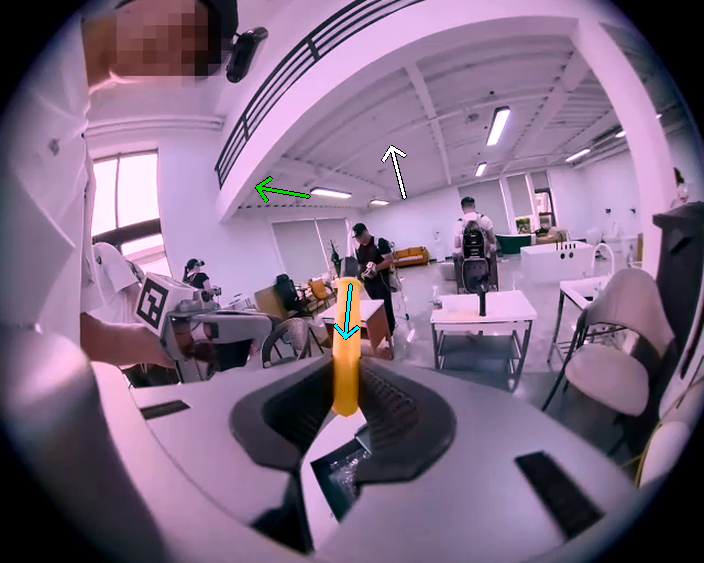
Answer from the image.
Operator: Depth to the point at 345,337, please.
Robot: 0.08 metres.
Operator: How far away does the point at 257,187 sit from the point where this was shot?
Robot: 2.62 metres.
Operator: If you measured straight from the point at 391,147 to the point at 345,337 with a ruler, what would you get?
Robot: 3.35 metres.
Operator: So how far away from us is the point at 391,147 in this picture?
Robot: 2.43 metres.
